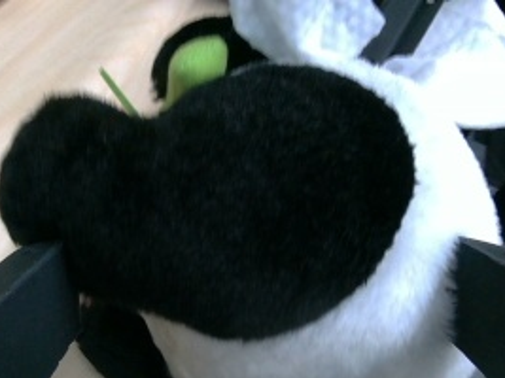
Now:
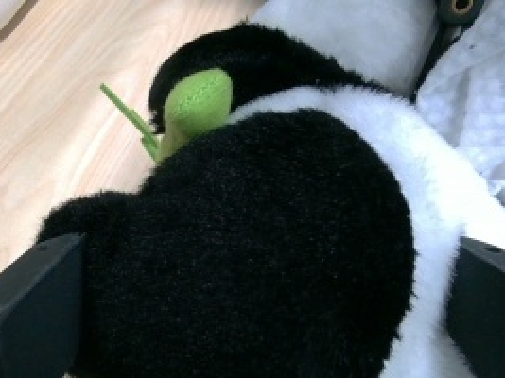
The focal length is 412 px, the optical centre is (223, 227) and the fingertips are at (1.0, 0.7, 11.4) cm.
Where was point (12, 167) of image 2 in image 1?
[1, 132]
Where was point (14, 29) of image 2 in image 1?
[8, 1]
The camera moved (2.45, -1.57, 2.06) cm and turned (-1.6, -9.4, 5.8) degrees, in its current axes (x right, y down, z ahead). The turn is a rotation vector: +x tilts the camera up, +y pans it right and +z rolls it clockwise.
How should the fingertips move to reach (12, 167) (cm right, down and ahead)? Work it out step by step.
Same point in image 1: (1, 132)
Lens distortion: small
With the camera's turn undone = (1, 132) rotated by (1.6, 9.4, -5.8) degrees = (73, 145)
Disparity in x = 73 - 12 = 61 px
Pixels from centre = 73 - 223 = -150 px
Depth = (focal length · move right - pixels from centre · move ahead) / disparity = (412 · 2.45 - (-150) · 2.06) / 61 = (1009.4 - (-309)) / 61 = 1318.4 / 61 = 21.6 cm
Right of the camera = (x - centre x) · depth / focal length = (12 - 223) · 21.6 / 412 = -11.1 cm
Down from the camera = (y - centre y) · depth / focal length = (167 - 227) · 21.6 / 412 = -3.1 cm
From the fingertips = (right, down, depth) - fingertips = (-11.1, -3.1, 21.6) - (1.0, 0.7, 11.4) = (-12.1, -3.8, 10.2) cm
Would closing now pinch that exact spot? no
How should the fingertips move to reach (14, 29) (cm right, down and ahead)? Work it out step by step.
Same point in image 1: (8, 1)
Lens distortion: small
With the camera's turn undone = (8, 1) rotated by (1.6, 9.4, -5.8) degrees = (65, 21)
Disparity in x = 65 - 14 = 51 px
Pixels from centre = 65 - 223 = -158 px
Depth = (focal length · move right - pixels from centre · move ahead) / disparity = (412 · 2.45 - (-158) · 2.06) / 51 = (1009.4 - (-325.48)) / 51 = 1334.88 / 51 = 26.2 cm
Right of the camera ≈ -13.4 cm
Down from the camera ≈ -12.8 cm
From the fingertips = (right, down, depth) - fingertips = (-13.4, -12.8, 26.2) - (1.0, 0.7, 11.4) = (-14.4, -13.5, 14.8) cm
Would closing now pinch that exact spot? no
